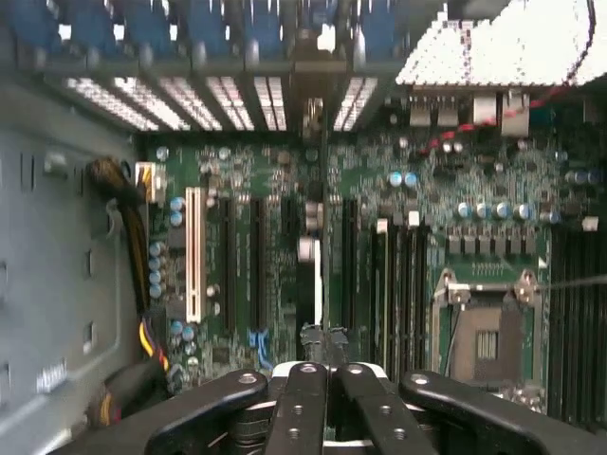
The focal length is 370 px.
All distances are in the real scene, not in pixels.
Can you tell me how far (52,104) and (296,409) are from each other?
0.167m

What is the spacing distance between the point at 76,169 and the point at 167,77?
7.3 centimetres

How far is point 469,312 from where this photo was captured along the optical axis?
25.2 cm

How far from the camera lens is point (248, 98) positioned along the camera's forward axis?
0.588ft

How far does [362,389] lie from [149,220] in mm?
199

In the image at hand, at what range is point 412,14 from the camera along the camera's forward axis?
0.130m

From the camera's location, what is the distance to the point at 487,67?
7.56 inches

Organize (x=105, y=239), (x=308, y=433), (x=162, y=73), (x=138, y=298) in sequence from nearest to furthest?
(x=308, y=433), (x=162, y=73), (x=105, y=239), (x=138, y=298)

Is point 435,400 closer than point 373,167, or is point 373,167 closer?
point 435,400

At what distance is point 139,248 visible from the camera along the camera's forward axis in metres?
0.240

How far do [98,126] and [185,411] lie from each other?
0.174m

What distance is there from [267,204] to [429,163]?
0.368ft

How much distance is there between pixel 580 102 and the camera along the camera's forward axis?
0.230 meters

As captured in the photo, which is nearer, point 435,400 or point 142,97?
point 435,400

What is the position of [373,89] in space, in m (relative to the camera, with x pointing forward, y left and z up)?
(0.168, -0.032, 0.065)

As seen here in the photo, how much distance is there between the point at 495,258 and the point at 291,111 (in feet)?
0.556

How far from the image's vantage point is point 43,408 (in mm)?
160

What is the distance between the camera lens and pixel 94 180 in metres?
0.185

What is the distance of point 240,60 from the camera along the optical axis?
14.3 cm

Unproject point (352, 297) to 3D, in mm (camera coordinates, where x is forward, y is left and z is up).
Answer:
(252, -34, -44)

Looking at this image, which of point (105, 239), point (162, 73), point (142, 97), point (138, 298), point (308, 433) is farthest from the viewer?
point (138, 298)

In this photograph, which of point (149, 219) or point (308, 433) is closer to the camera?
point (308, 433)

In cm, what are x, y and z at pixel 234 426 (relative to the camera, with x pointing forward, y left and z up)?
(9.5, 1.7, -5.0)
